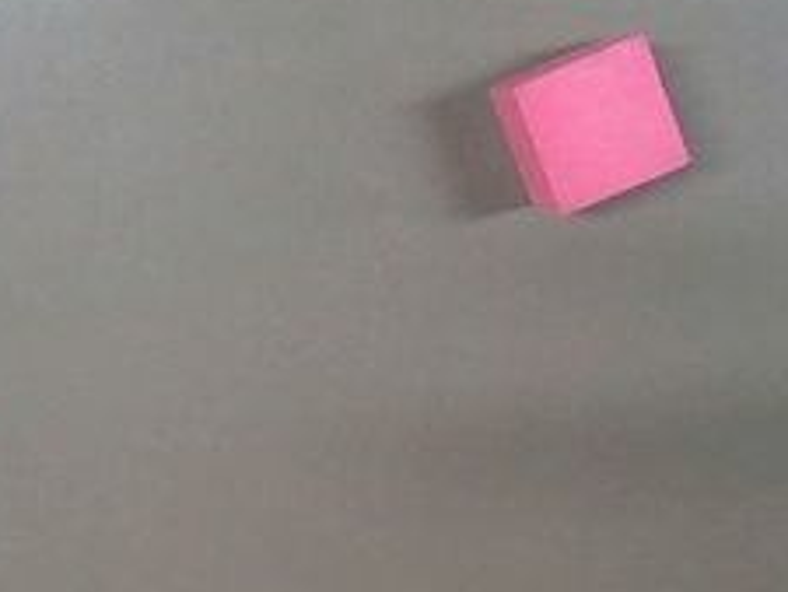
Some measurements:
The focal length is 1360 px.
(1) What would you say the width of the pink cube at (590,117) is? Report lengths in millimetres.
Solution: 67 millimetres
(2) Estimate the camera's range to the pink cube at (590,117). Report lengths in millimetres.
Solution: 573 millimetres
